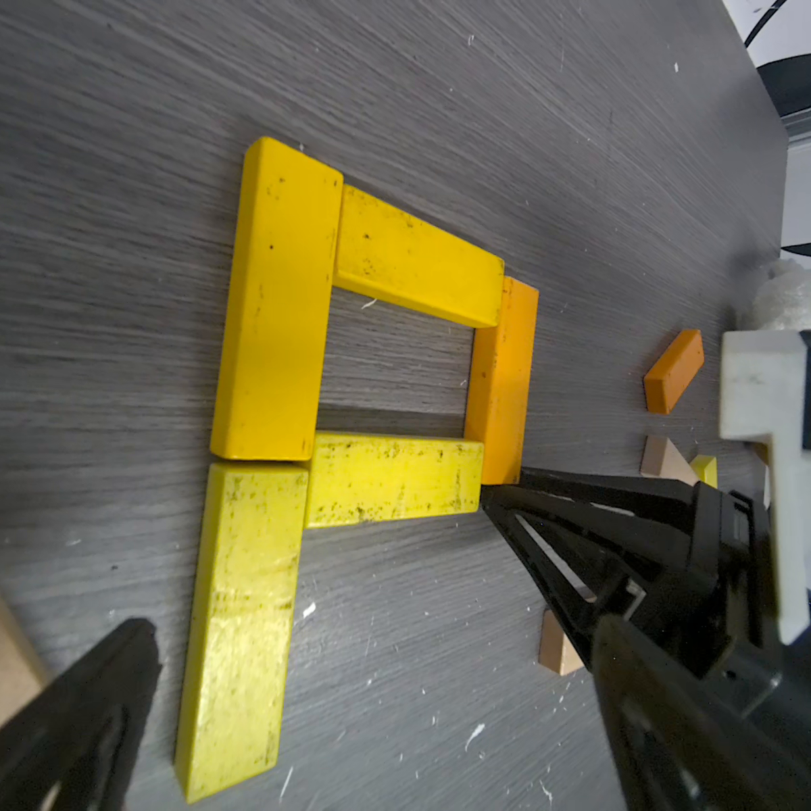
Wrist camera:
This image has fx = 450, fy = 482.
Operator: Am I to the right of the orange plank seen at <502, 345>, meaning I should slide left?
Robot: no
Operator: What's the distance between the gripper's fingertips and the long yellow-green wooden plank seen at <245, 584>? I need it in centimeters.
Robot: I'd put it at 5cm.
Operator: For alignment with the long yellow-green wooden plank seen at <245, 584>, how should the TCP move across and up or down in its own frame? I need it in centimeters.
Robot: It's 3cm left and 2cm down in the gripper's frame.
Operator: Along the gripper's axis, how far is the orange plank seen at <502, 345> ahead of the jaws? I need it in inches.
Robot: 5in or so.
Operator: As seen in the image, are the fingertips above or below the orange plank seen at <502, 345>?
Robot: In the image, the fingertips are below the orange plank seen at <502, 345>.
